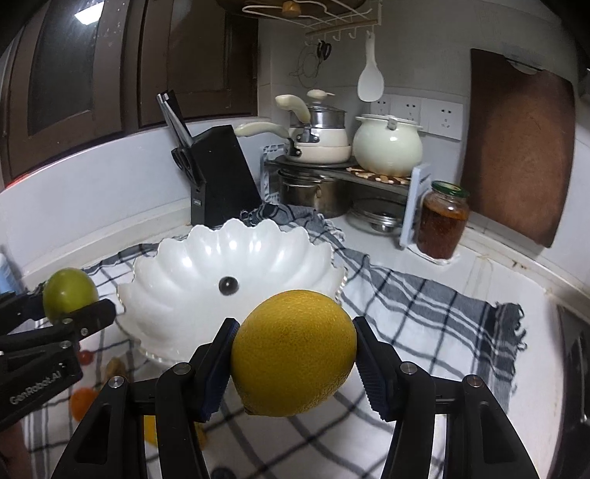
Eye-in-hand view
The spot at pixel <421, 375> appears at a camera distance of 0.062 meters.
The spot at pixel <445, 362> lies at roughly 0.215 meters from the camera.
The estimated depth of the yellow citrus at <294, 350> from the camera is 0.078 meters.
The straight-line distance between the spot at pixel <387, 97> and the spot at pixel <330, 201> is 0.331 meters.
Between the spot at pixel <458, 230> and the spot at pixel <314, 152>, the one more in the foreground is the spot at pixel <458, 230>.
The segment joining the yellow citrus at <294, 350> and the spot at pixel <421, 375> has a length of 0.046 meters.
